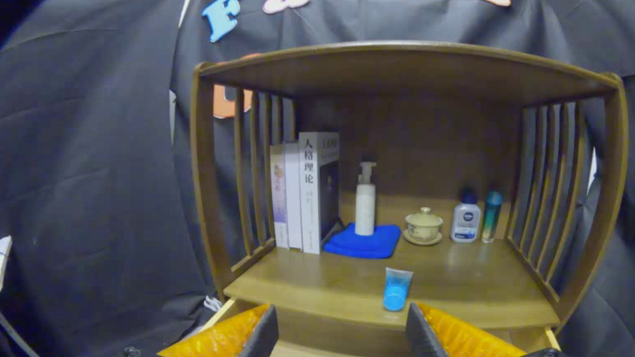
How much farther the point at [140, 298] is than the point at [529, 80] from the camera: 65.6 cm.
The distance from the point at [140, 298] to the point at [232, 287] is 96.8 cm.
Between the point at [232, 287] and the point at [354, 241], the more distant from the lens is the point at [354, 241].
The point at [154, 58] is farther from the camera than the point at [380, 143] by 31.9 cm.
